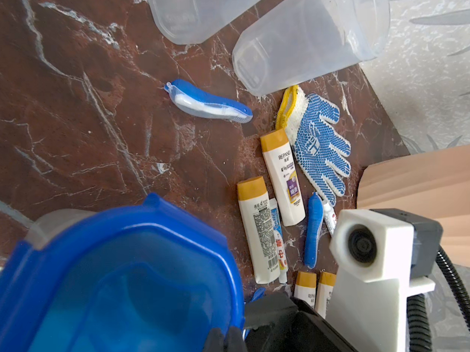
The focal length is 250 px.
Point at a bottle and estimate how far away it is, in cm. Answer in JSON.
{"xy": [253, 200], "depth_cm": 28.8}
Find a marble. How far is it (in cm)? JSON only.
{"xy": [23, 119], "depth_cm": 17.4}
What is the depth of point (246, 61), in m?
0.281
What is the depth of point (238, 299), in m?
0.118
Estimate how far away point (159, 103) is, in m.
0.238
